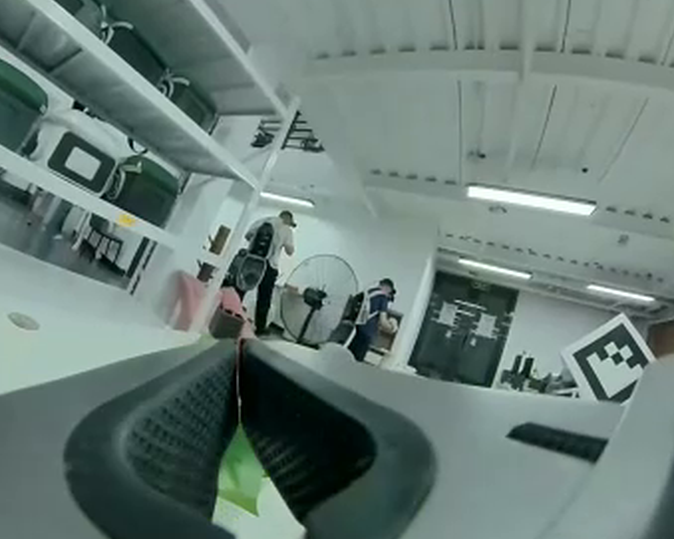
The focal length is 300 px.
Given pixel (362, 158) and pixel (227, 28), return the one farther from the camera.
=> pixel (362, 158)
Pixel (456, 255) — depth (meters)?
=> 5.7
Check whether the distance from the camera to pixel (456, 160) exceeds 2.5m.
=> yes
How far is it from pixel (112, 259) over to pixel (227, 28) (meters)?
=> 3.4
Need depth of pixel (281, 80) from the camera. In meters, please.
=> 2.2
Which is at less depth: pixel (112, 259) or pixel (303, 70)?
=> pixel (303, 70)
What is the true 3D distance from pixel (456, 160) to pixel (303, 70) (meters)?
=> 2.0
